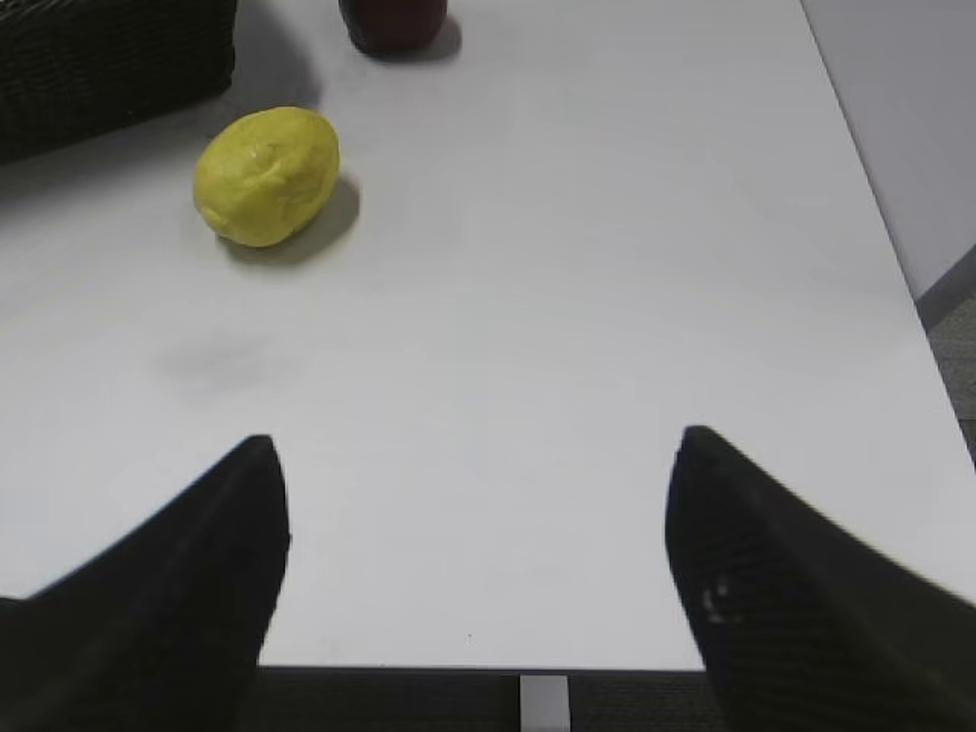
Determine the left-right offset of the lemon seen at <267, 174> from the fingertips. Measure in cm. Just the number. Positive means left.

11.0

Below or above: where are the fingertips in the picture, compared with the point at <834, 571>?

above

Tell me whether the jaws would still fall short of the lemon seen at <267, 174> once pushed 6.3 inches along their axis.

yes

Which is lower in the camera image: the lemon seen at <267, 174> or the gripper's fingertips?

the gripper's fingertips

